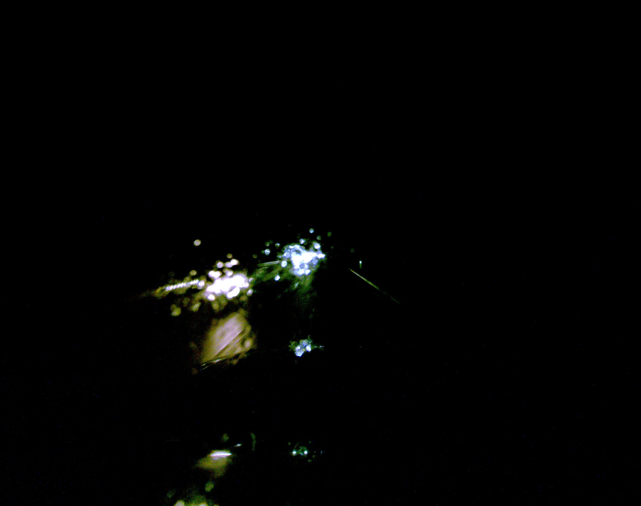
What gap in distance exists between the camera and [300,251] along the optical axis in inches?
1357

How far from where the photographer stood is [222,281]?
799 cm

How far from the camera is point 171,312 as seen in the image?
6.59 meters

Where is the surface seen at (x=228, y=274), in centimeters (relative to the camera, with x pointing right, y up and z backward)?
(-329, -79, -819)

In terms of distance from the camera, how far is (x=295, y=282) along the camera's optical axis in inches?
501

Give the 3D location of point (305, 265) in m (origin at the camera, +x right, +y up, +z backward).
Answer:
(-2.87, -1.99, -34.31)

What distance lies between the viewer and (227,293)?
799 cm

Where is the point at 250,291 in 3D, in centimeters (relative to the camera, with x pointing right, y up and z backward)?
(-280, -148, -905)

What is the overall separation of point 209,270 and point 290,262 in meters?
26.1

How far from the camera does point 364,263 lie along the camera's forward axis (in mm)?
23698

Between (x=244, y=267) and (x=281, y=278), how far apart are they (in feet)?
21.8

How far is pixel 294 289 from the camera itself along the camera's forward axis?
33.1 ft

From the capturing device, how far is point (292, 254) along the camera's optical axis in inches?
1342

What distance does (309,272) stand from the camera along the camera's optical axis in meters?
19.4

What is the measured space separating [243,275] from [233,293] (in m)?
0.75
